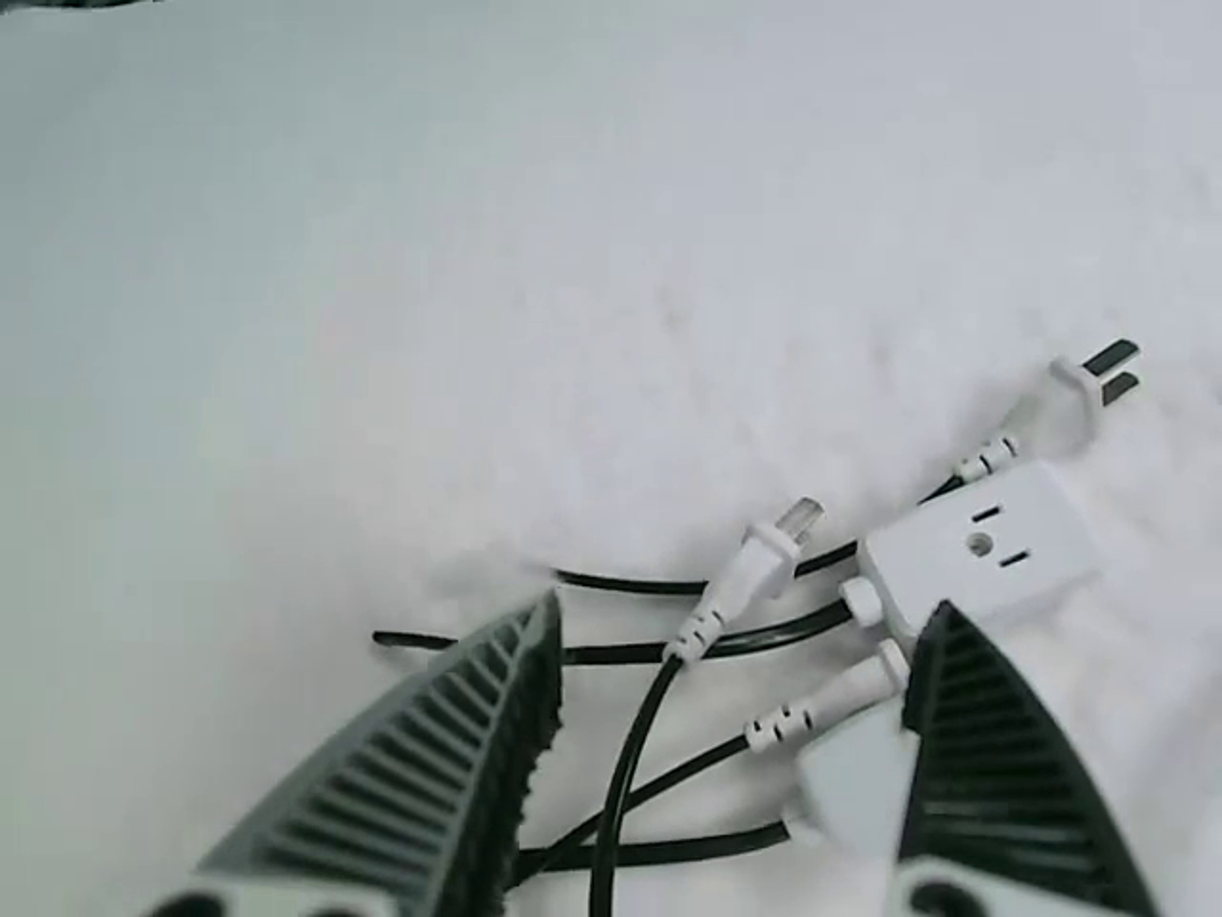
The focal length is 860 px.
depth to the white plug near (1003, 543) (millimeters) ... 197
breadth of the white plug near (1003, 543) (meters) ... 0.028
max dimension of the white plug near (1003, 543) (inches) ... 2.2
